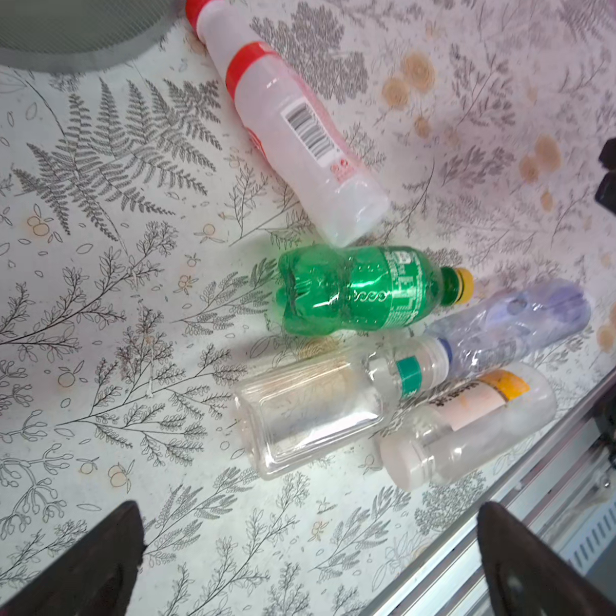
**Suppose the camera were aimed squarely at the green yellow-capped bottle seen at column 373, row 287. Which way, left or right, should it pan to center the yellow cap seen at column 466, row 276?**
right

**To crop this photo so the green yellow-capped bottle seen at column 373, row 287 stays in but the yellow cap seen at column 466, row 276 is cut off, which side should I trim from, right or left?**
right

